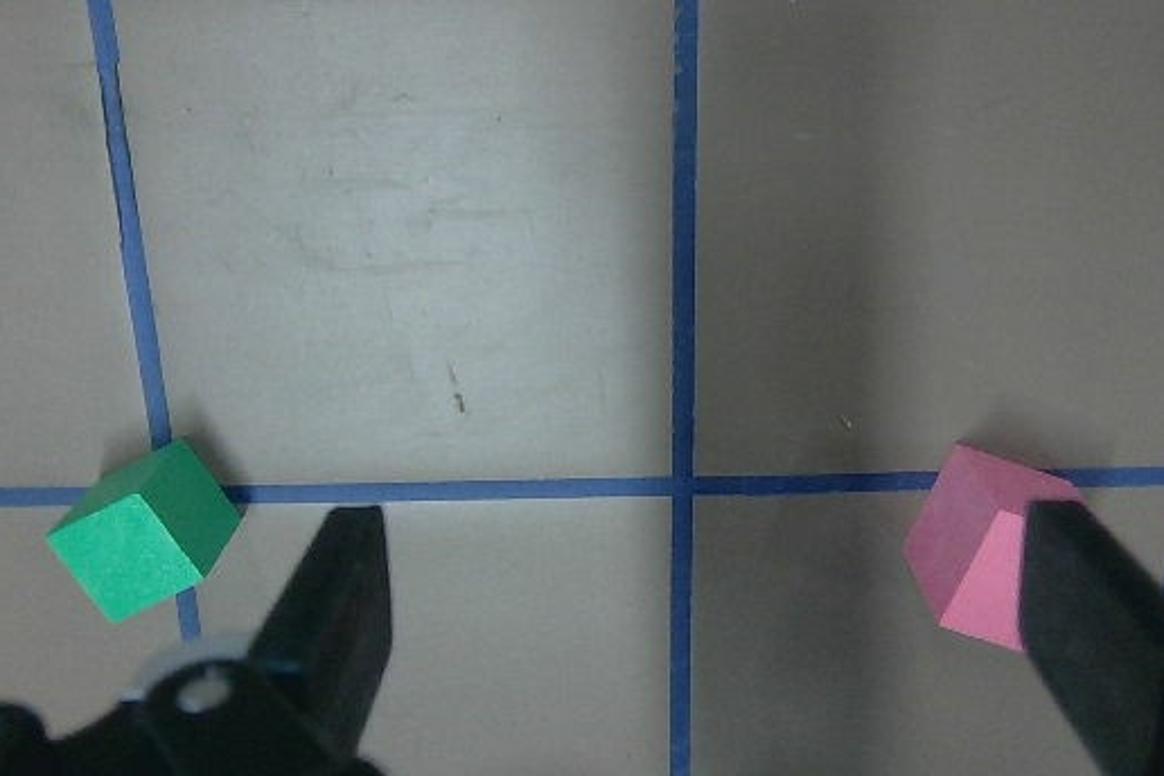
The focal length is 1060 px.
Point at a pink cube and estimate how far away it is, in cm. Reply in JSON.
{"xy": [966, 535], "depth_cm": 45.1}
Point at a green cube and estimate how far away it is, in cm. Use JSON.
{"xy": [150, 528], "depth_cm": 44.2}
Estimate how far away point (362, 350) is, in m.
0.470
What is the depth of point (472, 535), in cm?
49.7
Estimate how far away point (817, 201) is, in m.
0.452
